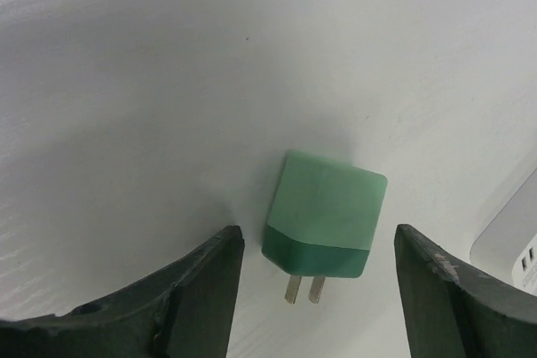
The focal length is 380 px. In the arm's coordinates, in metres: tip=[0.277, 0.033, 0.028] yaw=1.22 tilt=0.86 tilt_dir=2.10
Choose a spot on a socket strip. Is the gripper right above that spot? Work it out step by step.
Socket strip: pixel (517, 253)
Spot straight below the gripper: (317, 234)
Offset right in the image ≈ 0.156 m
Offset up in the image ≈ -0.050 m
Image right, in the arm's axes = (cos(yaw), sin(yaw)) = (cos(1.22), sin(1.22)) = (0.344, 0.939)
Image up, in the arm's axes = (-sin(yaw), cos(yaw)) = (-0.939, 0.344)
Move = offset right × image right + offset up × image up = 0.156 × (0.344, 0.939) + (-0.050) × (-0.939, 0.344) = (0.101, 0.129) m
Goal = tip + move = (0.277, 0.033) + (0.101, 0.129) = (0.378, 0.162) m
Length of the move = √(0.101² + 0.129²) = 0.164 m
Lined up (within 0.02 m)? 0.164 ≥ 0.02, so no
